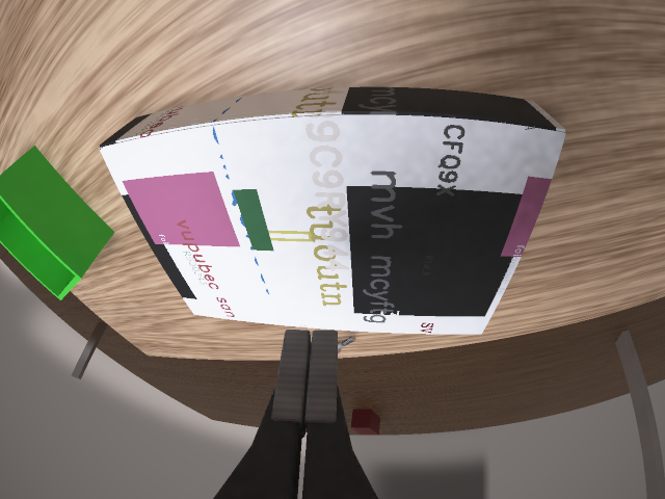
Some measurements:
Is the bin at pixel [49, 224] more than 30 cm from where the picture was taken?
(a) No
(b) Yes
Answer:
(a)
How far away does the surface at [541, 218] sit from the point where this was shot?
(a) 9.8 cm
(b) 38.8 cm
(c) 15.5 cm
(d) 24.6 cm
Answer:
(c)
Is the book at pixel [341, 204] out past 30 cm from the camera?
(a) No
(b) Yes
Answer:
(a)
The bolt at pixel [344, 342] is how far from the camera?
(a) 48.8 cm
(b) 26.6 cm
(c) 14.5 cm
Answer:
(b)
